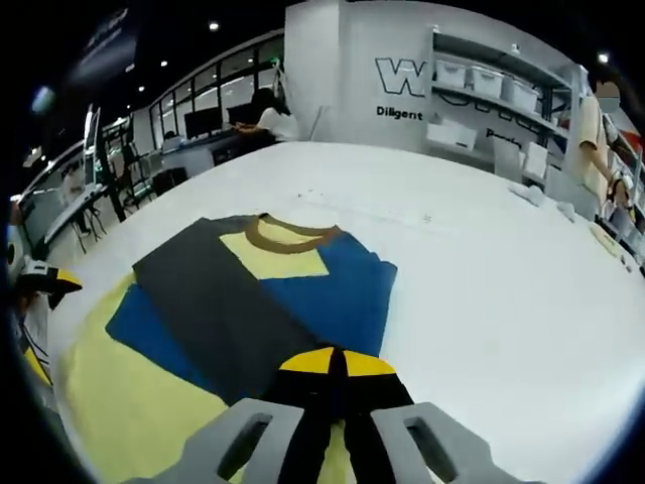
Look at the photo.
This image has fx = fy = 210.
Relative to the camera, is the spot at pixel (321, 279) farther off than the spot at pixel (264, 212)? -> no
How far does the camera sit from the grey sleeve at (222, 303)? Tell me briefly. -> Depth: 181 mm.
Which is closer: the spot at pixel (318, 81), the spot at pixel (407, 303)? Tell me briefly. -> It's the spot at pixel (407, 303).
